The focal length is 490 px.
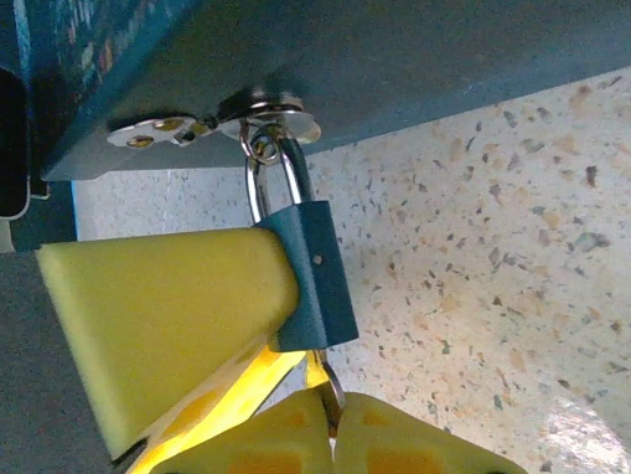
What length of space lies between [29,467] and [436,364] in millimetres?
88

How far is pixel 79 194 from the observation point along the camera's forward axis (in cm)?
51.8

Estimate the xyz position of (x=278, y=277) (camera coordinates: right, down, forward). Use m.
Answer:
(-0.006, 0.007, 0.082)

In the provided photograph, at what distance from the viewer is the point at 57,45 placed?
3.97 inches

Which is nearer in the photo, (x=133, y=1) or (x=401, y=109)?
(x=133, y=1)

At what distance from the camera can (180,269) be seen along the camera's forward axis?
77 mm

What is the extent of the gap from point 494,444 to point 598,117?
0.073m

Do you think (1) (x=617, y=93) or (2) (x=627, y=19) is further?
(1) (x=617, y=93)

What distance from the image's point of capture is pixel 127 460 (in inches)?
2.82

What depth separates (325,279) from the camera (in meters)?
0.083

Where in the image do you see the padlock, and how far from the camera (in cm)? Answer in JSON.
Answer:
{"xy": [315, 279], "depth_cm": 8.1}

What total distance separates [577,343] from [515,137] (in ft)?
0.138

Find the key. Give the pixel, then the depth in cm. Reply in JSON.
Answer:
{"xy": [331, 389], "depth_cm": 8.8}

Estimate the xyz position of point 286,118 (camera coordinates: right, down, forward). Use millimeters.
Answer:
(-5, -21, 88)

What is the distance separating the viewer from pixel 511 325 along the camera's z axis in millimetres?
102

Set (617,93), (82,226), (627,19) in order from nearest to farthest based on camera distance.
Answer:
(627,19), (617,93), (82,226)

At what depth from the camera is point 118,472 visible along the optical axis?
0.234 ft

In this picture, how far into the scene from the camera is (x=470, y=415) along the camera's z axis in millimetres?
114

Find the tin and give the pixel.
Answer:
(449, 25)

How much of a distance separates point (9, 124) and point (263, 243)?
9.9cm
